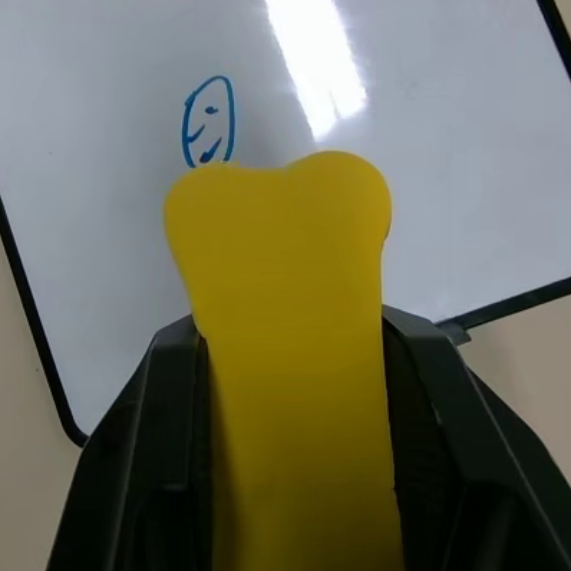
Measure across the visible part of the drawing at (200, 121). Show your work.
Real size ~ 1.7 cm
Endpoints: (182, 121), (234, 121)
Size in the image = 234 - 182 = 52 px
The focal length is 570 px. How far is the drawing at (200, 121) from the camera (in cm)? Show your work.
Distance = focal length * real size / size in the image = 570 * 1.7 / 52 = 18.6 cm
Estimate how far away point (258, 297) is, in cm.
8.2
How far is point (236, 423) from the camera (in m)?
0.079
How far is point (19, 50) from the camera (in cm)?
19.5
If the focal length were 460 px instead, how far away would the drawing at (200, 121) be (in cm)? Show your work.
Distance = focal length * real size / size in the image = 460 * 1.7 / 52 = 15.0 cm
